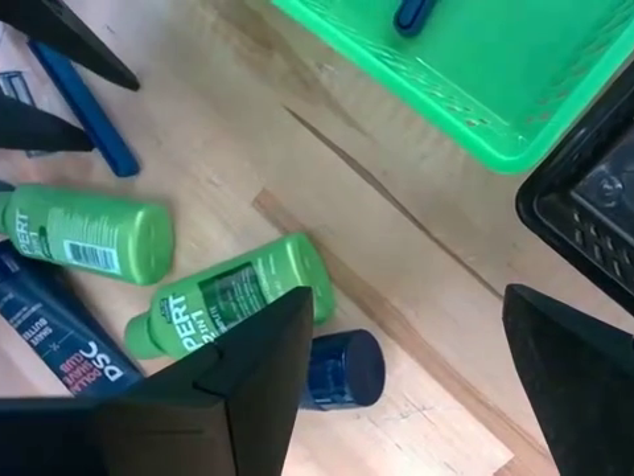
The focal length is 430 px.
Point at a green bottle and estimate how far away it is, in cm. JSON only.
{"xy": [93, 232], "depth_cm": 19.3}
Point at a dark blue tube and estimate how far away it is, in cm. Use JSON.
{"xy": [25, 288], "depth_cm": 21.2}
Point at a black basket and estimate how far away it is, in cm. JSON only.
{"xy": [612, 266], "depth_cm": 11.5}
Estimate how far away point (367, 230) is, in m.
0.181
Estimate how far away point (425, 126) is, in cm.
16.9
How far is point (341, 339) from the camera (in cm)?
16.1
